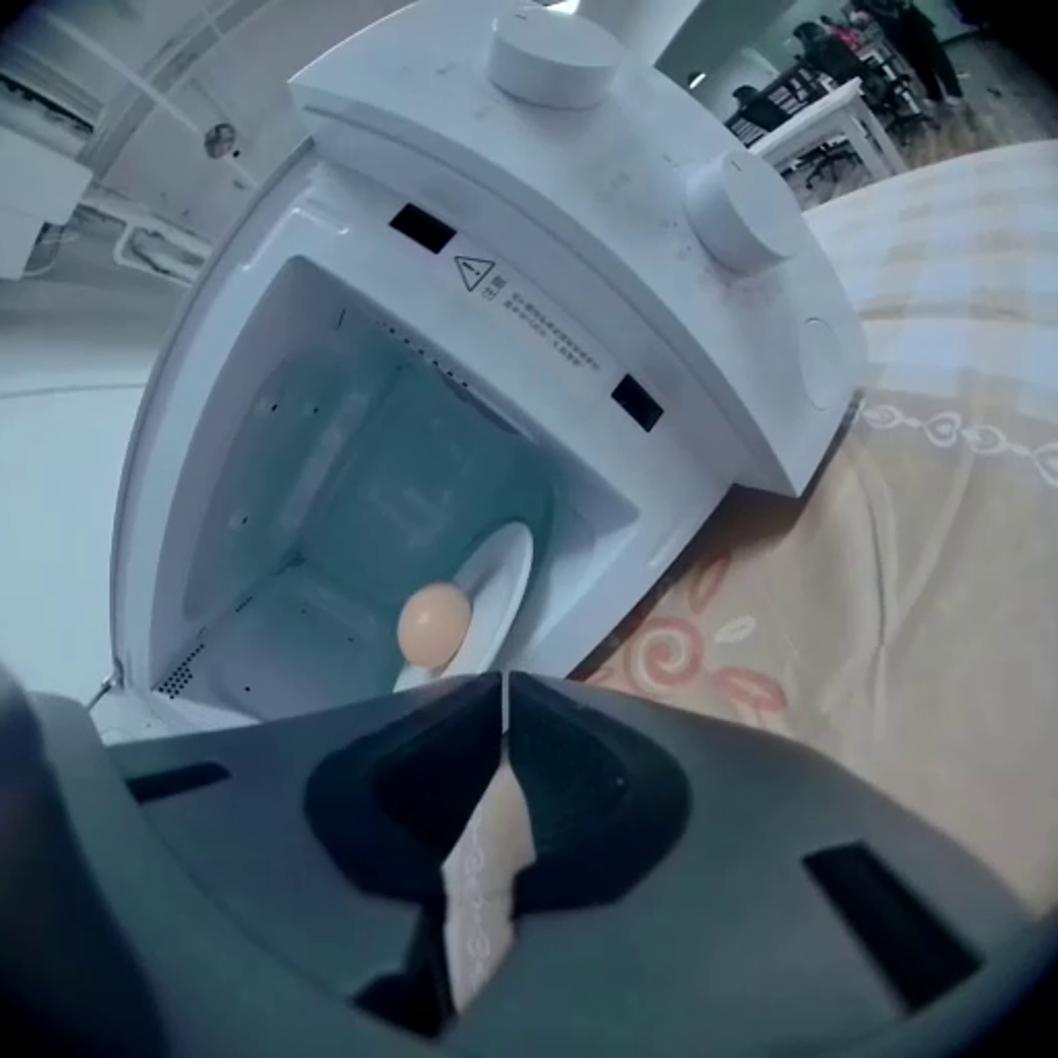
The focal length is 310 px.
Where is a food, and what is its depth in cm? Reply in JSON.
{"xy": [434, 620], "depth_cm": 17.1}
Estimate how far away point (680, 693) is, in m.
0.121
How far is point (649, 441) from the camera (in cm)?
11.8
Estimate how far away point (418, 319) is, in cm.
9.7
